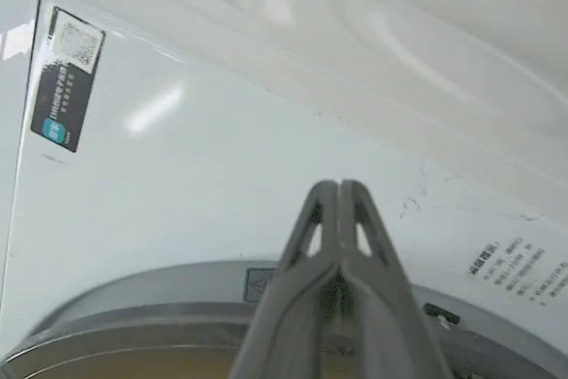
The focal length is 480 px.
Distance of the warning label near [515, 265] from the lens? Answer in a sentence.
The estimated depth of the warning label near [515, 265] from the camera is 0.229 meters.
